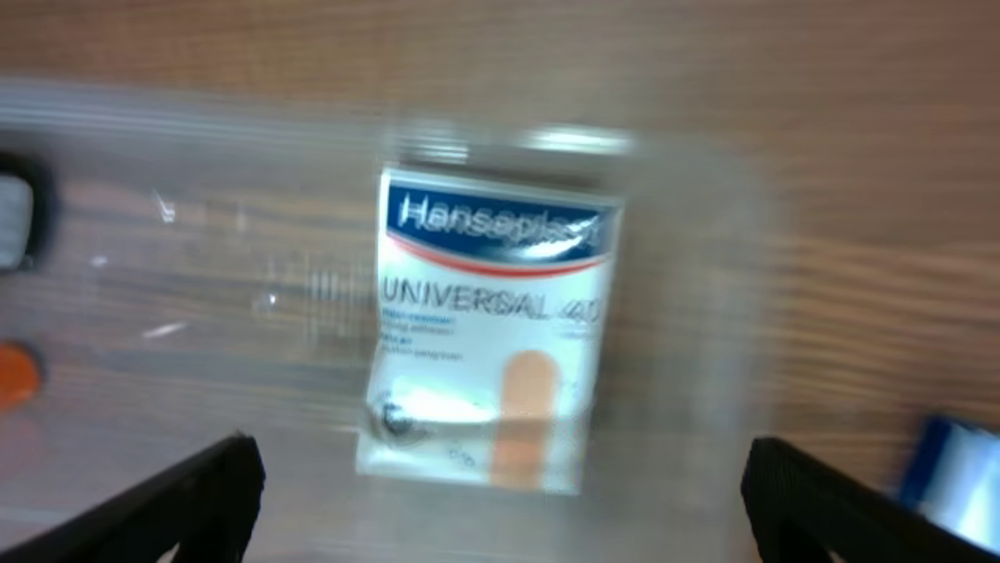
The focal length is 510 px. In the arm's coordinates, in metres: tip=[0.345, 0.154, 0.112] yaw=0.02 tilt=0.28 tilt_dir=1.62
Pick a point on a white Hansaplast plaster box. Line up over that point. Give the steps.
White Hansaplast plaster box: pixel (492, 344)
Going straight down, the gripper lands at: (498, 350)
Error right in the image: about -0.002 m
Error up in the image: about 0.002 m
Image right, in the arm's axes = (cos(yaw), sin(yaw)) = (cos(0.02), sin(0.02)) = (1.000, 0.020)
Image up, in the arm's axes = (-sin(yaw), cos(yaw)) = (-0.020, 1.000)
Move = error right * image right + error up * image up = -0.002 * (1.000, 0.020) + 0.002 * (-0.020, 1.000) = (-0.002, 0.002) m
Target = tip + move = (0.345, 0.154) + (-0.002, 0.002) = (0.343, 0.156) m
Length of the move = sqrt((-0.002)^2 + 0.002^2) = 0.003 m
Lined up already (within 0.02 m)? 0.003 < 0.02, so yes
